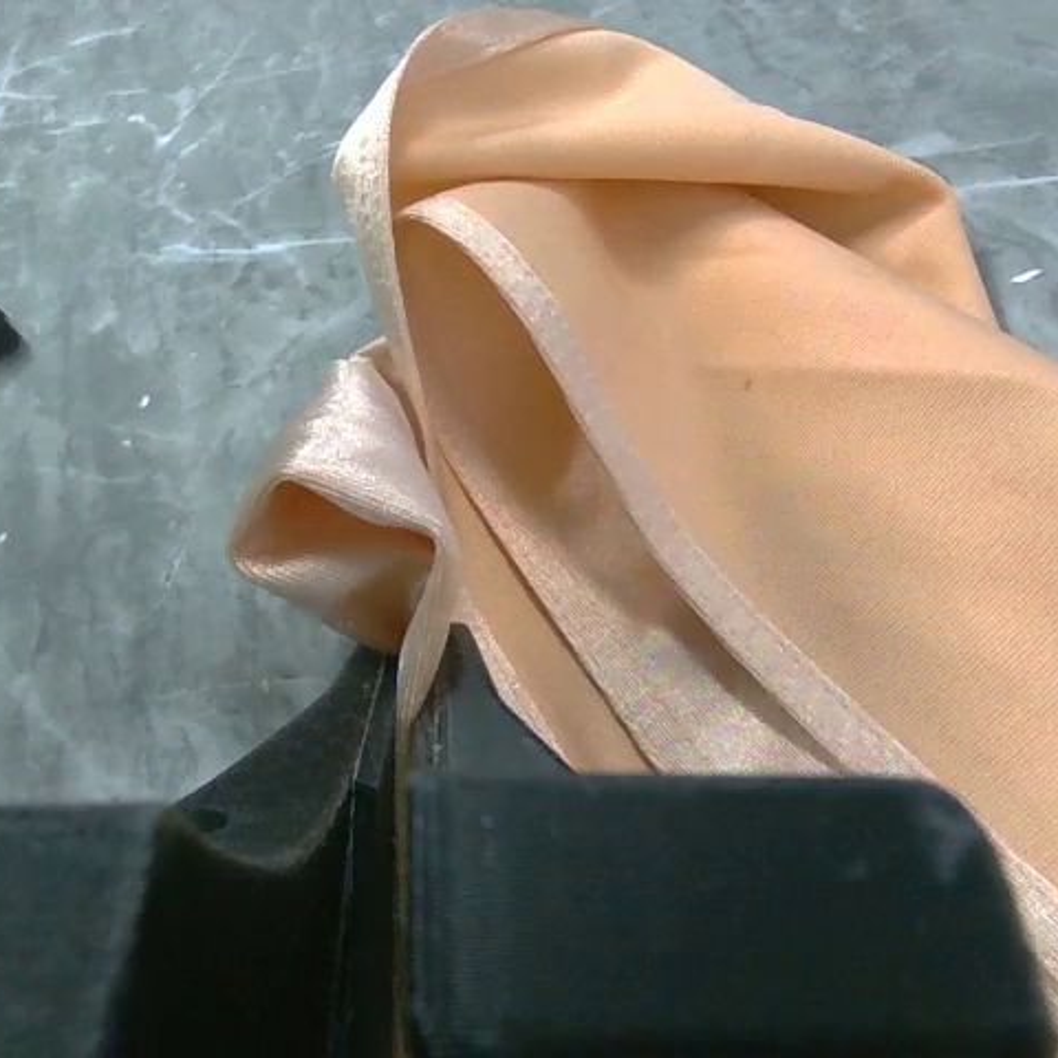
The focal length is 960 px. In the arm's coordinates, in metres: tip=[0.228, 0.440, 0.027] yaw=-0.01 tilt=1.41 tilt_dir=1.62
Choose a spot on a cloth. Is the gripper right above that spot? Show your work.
Cloth: at (812, 541)
Spot straight below the gripper: (425, 644)
Error right in the image ≈ 0.060 m
Error up in the image ≈ 0.010 m
Image right, in the arm's axes = (cos(yaw), sin(yaw)) = (cos(-0.01), sin(-0.01)) = (1.000, -0.010)
Image up, in the arm's axes = (-sin(yaw), cos(yaw)) = (0.010, 1.000)
Move = error right * image right + error up * image up = 0.060 * (1.000, -0.010) + 0.010 * (0.010, 1.000) = (0.060, 0.009) m
Target = tip + move = (0.228, 0.440) + (0.060, 0.009) = (0.288, 0.449) m
Distance to move = sqrt(0.060^2 + 0.009^2) = 0.061 m
Lined up (within 0.02 m)? 0.061 >= 0.02, so no
